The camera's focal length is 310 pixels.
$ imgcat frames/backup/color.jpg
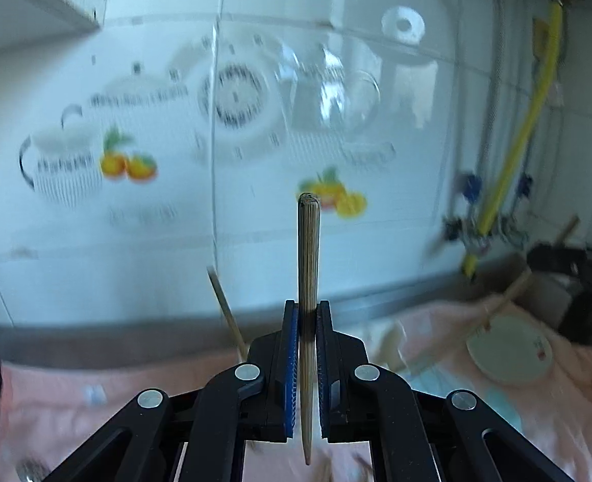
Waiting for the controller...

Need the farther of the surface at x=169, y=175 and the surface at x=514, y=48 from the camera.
surface at x=514, y=48

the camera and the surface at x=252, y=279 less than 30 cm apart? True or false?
false

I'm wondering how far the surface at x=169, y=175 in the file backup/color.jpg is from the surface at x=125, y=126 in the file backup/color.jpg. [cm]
7.3

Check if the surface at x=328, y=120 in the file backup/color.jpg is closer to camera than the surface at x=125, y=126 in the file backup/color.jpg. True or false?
false

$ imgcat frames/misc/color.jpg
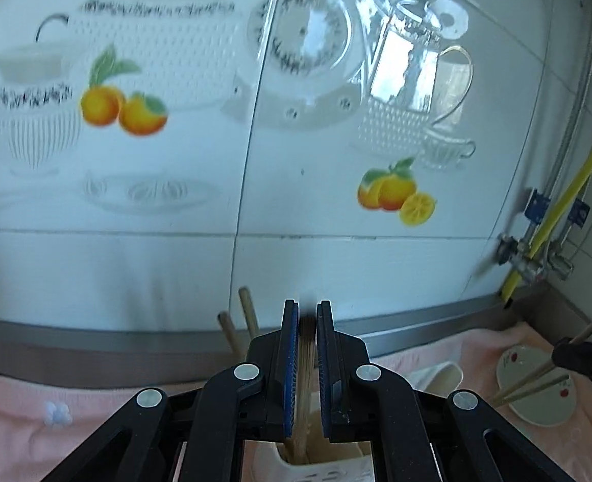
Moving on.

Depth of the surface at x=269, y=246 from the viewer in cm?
26.7

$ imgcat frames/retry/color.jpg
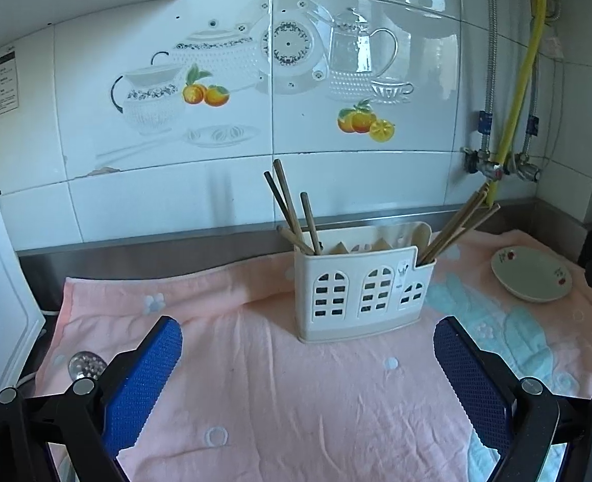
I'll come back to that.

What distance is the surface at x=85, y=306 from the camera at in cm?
43.0

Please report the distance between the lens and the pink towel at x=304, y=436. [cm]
29.2

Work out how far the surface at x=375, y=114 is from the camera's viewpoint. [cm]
45.3

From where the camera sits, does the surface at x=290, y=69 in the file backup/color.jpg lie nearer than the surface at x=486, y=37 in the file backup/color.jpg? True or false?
true

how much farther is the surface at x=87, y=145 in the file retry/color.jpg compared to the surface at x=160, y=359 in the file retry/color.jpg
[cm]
27.8

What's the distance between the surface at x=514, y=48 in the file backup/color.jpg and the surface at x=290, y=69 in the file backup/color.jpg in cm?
42.2

